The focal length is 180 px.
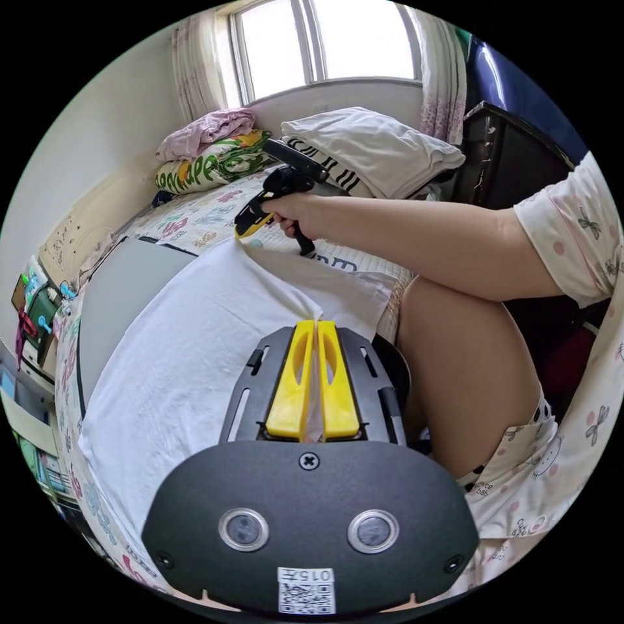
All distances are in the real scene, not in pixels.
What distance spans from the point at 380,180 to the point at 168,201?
92.17 inches

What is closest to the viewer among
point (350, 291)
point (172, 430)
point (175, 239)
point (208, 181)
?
point (172, 430)

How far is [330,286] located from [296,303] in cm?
8.1

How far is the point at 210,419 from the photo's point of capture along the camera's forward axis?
203mm

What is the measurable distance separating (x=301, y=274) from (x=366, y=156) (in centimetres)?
38.0

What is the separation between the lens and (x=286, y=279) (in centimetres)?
35.9

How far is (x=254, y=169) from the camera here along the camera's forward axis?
128.9 centimetres

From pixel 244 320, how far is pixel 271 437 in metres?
0.24

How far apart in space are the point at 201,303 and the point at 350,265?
31.9cm

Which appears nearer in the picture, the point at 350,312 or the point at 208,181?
the point at 350,312

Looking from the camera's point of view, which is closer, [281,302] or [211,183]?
[281,302]

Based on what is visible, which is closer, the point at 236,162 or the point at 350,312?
the point at 350,312

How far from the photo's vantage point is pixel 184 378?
23.8cm

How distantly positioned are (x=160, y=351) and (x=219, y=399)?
17.5 cm

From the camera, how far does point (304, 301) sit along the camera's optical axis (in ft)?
0.97

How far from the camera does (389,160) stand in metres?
0.35

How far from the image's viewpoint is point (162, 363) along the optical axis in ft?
0.84

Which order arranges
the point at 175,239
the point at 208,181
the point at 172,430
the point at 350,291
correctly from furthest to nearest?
the point at 208,181
the point at 175,239
the point at 350,291
the point at 172,430

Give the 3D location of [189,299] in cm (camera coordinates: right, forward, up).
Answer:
(-26.5, 33.3, 4.1)

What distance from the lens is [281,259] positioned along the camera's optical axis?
399 millimetres

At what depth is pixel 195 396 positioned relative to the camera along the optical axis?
0.728 ft

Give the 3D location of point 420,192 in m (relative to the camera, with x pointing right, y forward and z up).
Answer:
(0.331, 0.445, 0.400)

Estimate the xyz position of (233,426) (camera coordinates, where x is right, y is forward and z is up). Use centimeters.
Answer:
(-3.2, 6.1, -4.2)
